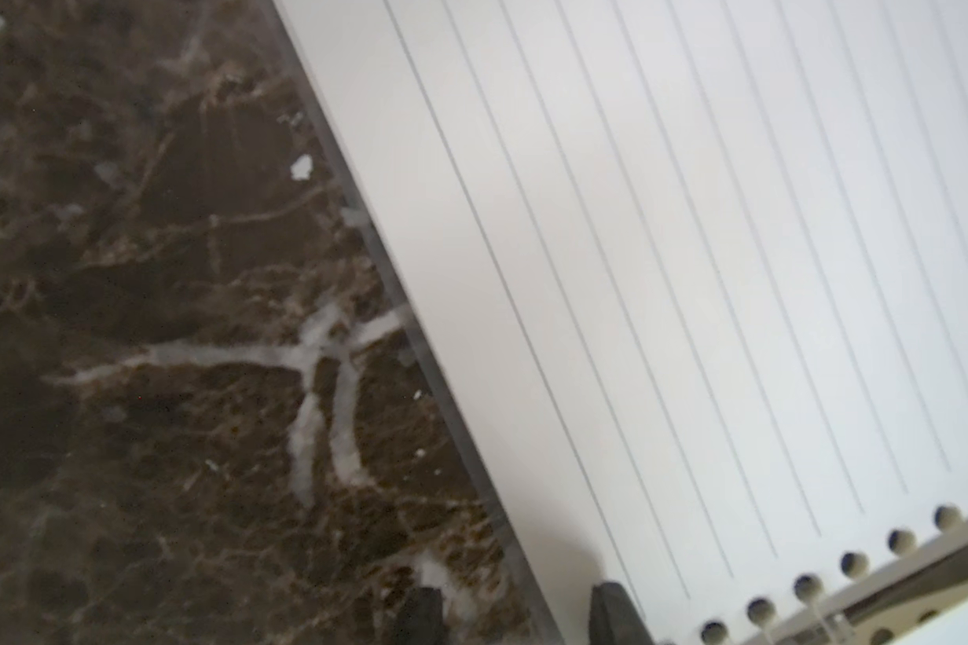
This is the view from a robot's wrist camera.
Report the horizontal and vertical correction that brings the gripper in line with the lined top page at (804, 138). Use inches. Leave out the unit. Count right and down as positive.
+2.0, -2.8
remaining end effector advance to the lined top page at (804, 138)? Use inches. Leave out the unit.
1.3
